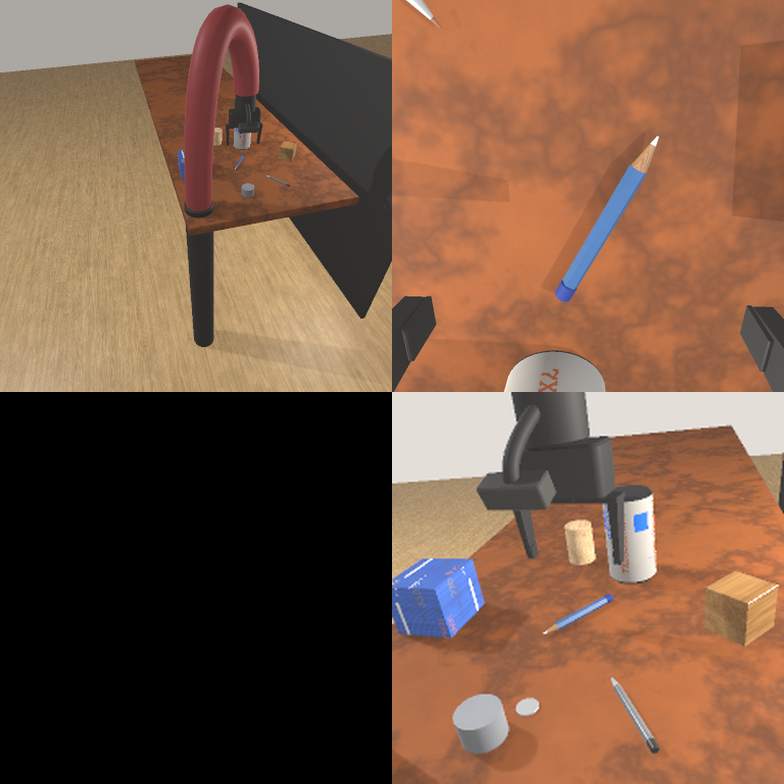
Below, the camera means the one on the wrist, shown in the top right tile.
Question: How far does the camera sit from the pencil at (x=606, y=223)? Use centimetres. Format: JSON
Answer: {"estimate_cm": 17.7}

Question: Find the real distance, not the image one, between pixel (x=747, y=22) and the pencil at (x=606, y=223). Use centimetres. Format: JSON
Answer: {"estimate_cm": 11.3}

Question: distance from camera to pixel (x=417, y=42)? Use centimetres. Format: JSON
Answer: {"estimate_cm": 15.5}

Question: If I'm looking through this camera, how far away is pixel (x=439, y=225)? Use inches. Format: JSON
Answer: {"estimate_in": 7.5}

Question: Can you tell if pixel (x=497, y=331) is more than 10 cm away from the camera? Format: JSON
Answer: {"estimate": true}

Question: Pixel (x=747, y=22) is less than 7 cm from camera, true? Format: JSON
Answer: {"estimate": false}

